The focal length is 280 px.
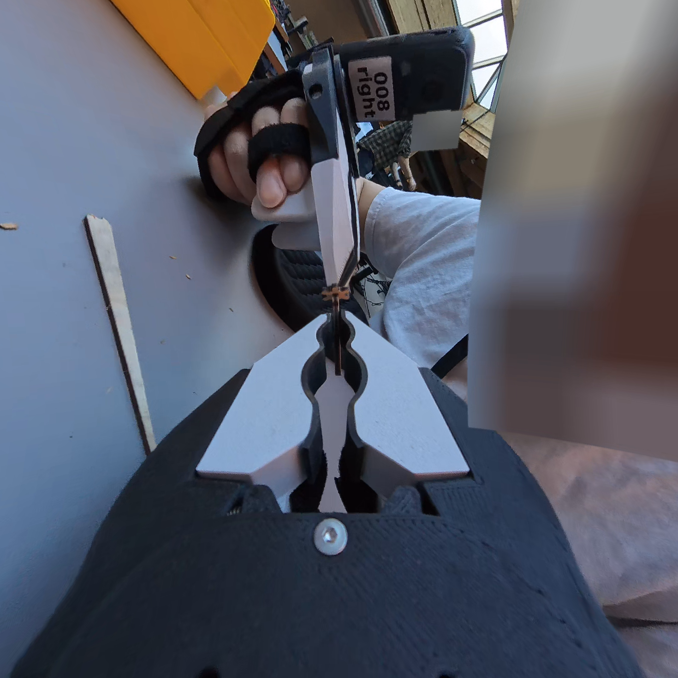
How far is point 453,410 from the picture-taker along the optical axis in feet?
0.260

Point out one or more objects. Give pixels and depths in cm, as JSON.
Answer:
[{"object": "wooden strip", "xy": [117, 330], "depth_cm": 10.9}]

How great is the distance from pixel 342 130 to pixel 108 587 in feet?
0.687

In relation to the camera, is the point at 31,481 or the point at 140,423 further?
the point at 140,423

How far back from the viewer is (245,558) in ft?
0.157

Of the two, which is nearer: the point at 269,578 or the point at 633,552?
the point at 269,578

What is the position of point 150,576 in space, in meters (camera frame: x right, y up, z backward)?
(-0.030, -0.038, -0.046)

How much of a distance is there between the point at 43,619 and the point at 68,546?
0.014 m

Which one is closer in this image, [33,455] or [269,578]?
[269,578]

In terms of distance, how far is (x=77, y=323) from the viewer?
10.0 cm

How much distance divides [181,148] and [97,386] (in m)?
0.204

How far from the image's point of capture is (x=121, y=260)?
5.00 inches

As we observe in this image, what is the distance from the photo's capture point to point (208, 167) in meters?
0.198

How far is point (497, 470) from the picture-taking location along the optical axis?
0.064 metres

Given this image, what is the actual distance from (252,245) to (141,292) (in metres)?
0.127

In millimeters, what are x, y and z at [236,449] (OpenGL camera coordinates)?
(-25, -27, -69)

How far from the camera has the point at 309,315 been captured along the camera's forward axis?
0.227m

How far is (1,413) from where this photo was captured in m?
0.075
